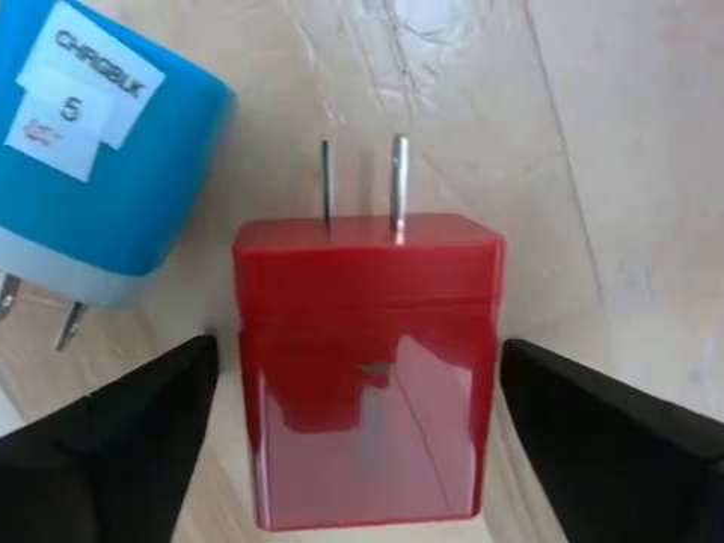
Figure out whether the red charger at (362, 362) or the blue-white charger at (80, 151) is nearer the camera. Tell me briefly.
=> That's the blue-white charger.
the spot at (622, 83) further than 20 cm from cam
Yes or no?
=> no
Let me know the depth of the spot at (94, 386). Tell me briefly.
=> Somewhere near 10.6 cm.
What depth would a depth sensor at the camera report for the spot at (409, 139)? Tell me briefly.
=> Somewhere near 10.2 cm.
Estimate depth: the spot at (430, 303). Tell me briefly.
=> That's 8.2 cm.
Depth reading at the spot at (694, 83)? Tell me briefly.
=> It's roughly 10.9 cm from the lens.
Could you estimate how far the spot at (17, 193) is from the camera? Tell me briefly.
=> Approximately 6.1 cm.
